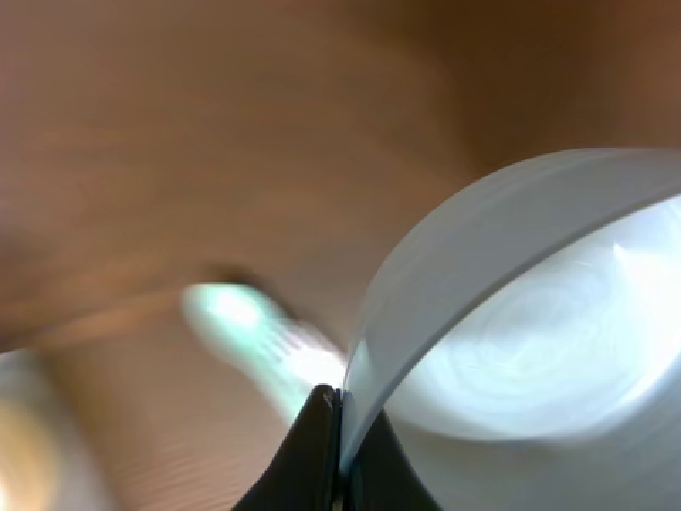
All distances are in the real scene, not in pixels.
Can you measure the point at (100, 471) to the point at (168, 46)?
The straight-line distance between the point at (100, 471) and the point at (168, 46) is 27.6 cm.
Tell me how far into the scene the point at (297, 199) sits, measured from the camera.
Along the camera's viewing axis, the point at (297, 199) is 25.3 cm out.
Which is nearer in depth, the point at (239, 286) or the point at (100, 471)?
Looking at the point at (239, 286) and the point at (100, 471), what sits nearer the lens is the point at (239, 286).
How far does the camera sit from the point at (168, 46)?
The point at (168, 46) sits 25.5 cm from the camera.
